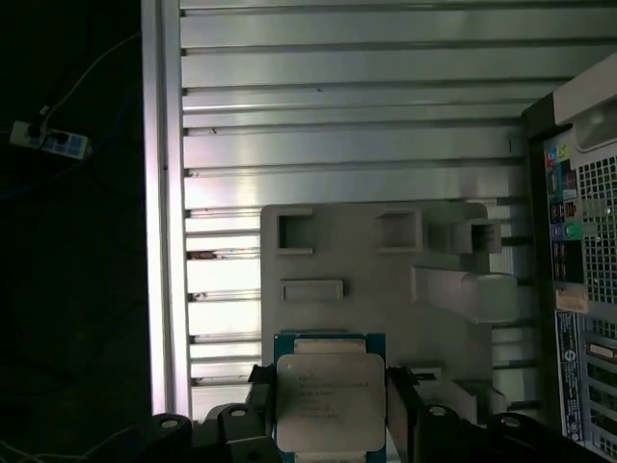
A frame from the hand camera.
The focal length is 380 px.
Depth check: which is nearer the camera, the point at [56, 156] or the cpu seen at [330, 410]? cpu seen at [330, 410]
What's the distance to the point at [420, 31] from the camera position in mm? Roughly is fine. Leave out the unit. 377
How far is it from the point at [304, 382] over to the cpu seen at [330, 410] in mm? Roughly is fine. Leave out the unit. 14
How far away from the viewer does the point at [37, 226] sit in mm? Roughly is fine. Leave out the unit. 1157
